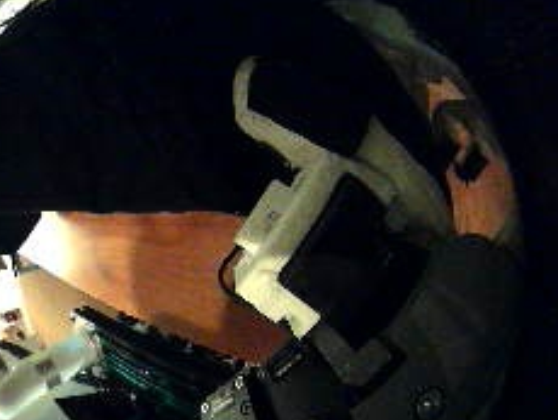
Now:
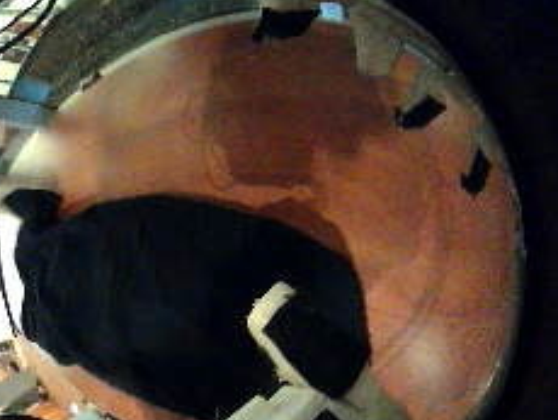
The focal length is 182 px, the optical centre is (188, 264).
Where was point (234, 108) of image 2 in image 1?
out of view
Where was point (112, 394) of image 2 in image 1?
[98, 248]
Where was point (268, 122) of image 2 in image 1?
out of view
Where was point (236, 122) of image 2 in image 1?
out of view
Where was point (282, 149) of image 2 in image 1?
out of view
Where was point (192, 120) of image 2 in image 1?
out of view
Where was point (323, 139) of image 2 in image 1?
out of view
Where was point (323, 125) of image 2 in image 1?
out of view
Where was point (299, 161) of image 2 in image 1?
out of view
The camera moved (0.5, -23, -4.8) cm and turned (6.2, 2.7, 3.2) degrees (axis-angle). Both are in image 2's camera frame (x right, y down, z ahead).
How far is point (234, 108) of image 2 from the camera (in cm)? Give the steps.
Match in image 1: out of view, so can't triangulate
Depth ≈ 11.9 cm
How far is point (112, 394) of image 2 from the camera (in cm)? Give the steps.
Match in image 1: (98, 248)
Lens distortion: too large to triangulate
Depth ≈ 27.7 cm
